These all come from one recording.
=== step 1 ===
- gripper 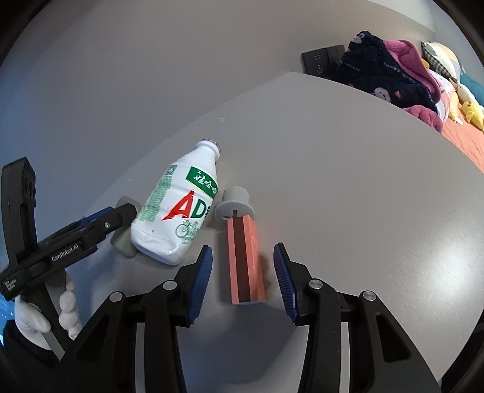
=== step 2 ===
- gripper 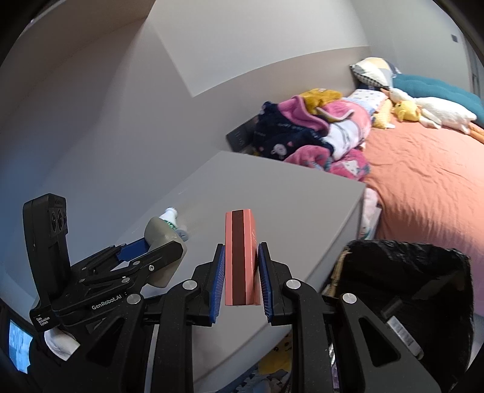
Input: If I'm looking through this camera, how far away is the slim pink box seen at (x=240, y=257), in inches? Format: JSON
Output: {"result_in": 4.4}
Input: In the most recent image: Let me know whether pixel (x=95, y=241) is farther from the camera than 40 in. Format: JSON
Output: {"result": false}
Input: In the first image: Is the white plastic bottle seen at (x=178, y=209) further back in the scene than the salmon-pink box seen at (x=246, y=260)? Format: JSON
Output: {"result": true}
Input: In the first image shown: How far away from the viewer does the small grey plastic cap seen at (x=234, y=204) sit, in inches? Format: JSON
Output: {"result_in": 5.6}
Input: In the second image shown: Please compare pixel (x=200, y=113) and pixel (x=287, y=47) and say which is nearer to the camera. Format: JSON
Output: {"result": "pixel (x=200, y=113)"}
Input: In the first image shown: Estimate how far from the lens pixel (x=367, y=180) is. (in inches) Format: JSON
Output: {"result_in": 5.6}
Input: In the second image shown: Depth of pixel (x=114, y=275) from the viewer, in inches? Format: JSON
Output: {"result_in": 4.6}
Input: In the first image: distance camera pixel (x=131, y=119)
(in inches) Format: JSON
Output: {"result_in": 10.2}
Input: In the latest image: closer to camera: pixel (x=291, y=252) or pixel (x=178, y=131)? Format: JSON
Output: {"result": "pixel (x=291, y=252)"}
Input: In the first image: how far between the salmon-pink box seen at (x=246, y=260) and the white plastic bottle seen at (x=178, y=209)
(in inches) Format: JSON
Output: {"result_in": 2.9}
